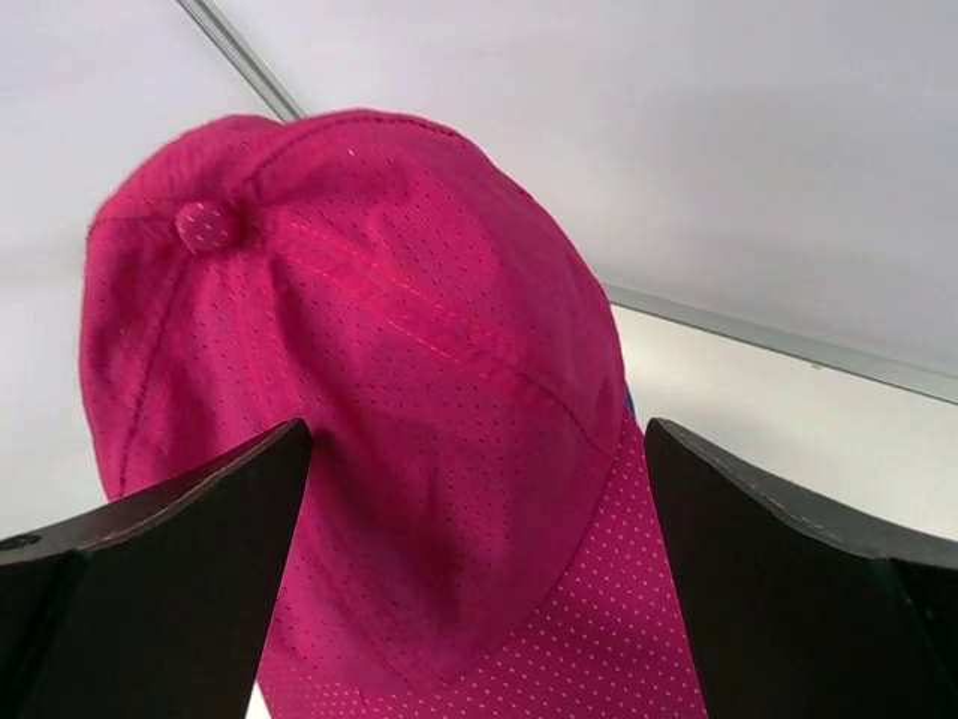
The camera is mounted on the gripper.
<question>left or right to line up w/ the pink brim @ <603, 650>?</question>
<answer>right</answer>
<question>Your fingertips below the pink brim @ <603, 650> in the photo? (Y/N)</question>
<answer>N</answer>
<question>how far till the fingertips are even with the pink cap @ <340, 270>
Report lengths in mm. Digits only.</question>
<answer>34</answer>
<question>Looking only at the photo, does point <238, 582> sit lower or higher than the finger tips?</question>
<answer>lower</answer>
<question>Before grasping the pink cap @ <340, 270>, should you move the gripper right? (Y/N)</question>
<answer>N</answer>
